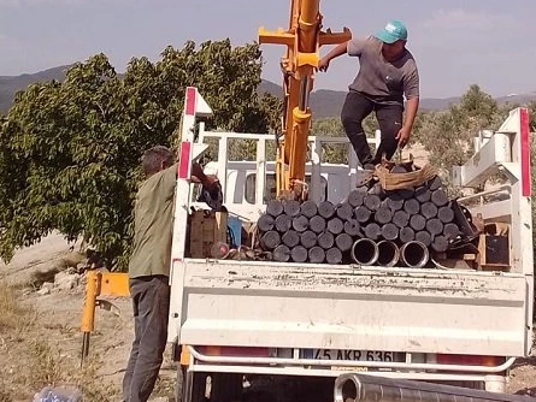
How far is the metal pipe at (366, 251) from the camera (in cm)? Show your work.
Opposite edges: (350, 252), (379, 252)
Physical span ≈ 19.8 cm
Span in the image = 379 - 350 = 29 px
Focal length ≈ 840 px
Distance from the camera = focal length * physical span / span in the image = 840 * 19.8 / 29 = 573.5 cm
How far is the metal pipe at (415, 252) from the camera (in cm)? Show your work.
Opposite edges: (399, 254), (430, 254)
Physical span ≈ 20.9 cm
Span in the image = 430 - 399 = 31 px
Distance from the camera = focal length * physical span / span in the image = 840 * 20.9 / 31 = 566.3 cm
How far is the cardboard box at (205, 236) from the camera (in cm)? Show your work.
Opposite edges: (207, 209), (207, 258)
Physical span ≈ 35.6 cm
Span in the image = 258 - 209 = 49 px
Distance from the camera = focal length * physical span / span in the image = 840 * 35.6 / 49 = 610.3 cm
